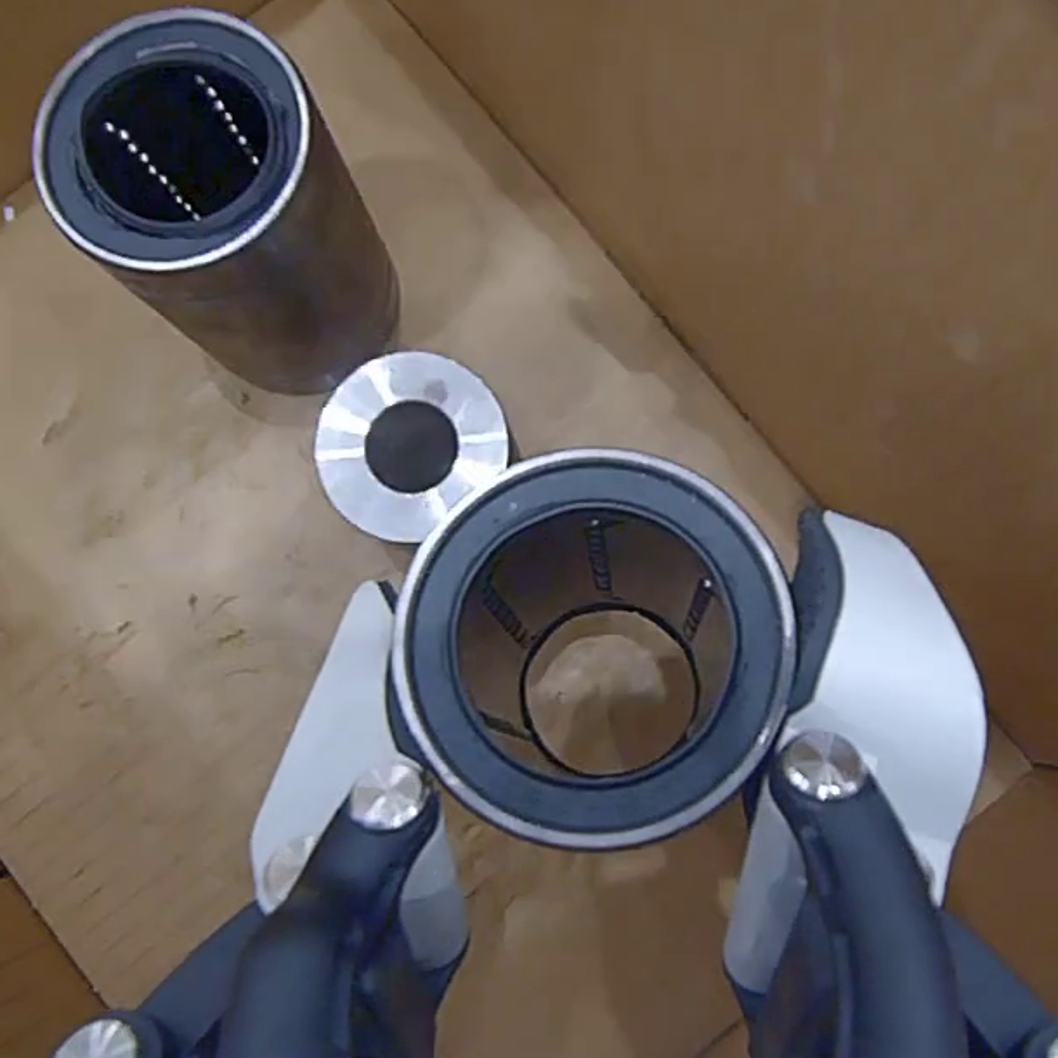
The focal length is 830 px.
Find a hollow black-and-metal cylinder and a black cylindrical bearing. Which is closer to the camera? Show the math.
Hollow black-and-metal cylinder: pixel (189, 165), depth ≈ 16.5 cm
Black cylindrical bearing: pixel (574, 542), depth ≈ 11.1 cm
Comparison: 11.1 < 16.5
Closer to the camera: black cylindrical bearing
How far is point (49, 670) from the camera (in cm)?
20.2
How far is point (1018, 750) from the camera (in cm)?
20.5
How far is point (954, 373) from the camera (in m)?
0.124
